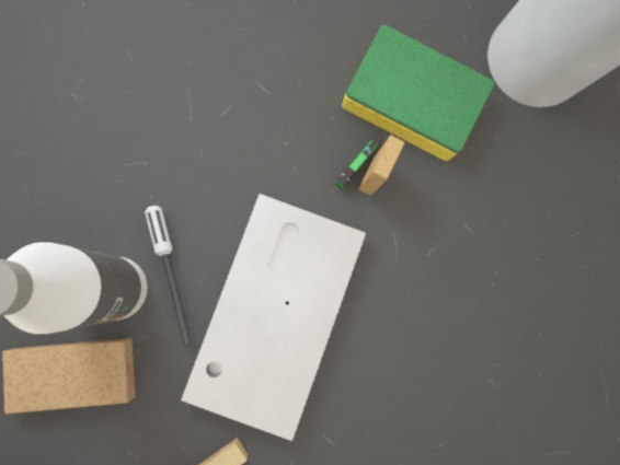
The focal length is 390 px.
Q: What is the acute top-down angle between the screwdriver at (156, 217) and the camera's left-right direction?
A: 74 degrees
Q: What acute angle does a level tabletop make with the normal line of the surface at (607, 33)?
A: 0 degrees
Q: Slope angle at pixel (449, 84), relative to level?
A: 0 degrees
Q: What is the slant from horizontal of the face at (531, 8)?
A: 89 degrees
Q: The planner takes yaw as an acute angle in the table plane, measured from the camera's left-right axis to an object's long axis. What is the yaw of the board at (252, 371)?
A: 70 degrees
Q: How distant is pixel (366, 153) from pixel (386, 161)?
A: 46 mm
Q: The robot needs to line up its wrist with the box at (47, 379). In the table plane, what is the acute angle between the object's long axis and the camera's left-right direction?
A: 5 degrees
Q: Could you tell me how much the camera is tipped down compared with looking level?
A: 81 degrees
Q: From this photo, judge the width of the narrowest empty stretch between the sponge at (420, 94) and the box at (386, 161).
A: 29 mm
